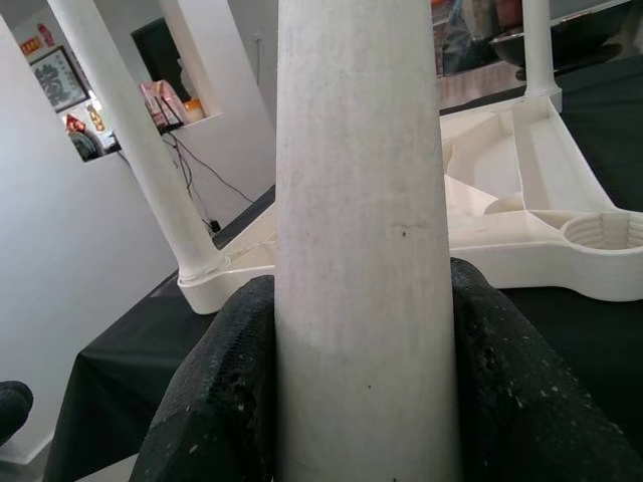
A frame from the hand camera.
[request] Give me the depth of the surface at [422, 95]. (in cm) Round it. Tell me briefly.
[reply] Maybe 7 cm.
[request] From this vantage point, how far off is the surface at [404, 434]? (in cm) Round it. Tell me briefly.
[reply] Looks like 6 cm.
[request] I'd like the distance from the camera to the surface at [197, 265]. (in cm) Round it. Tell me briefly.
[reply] It's about 39 cm away.
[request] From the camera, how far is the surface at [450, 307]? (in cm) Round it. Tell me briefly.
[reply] Estimated at 7 cm.
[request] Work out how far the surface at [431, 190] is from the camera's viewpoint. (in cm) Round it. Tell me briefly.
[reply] About 7 cm from the camera.
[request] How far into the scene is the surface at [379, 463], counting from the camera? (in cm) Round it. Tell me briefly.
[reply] Roughly 6 cm from the viewpoint.
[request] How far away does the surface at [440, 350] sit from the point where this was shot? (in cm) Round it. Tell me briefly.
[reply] About 7 cm from the camera.
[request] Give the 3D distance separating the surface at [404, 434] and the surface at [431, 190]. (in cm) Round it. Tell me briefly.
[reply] Close to 4 cm.
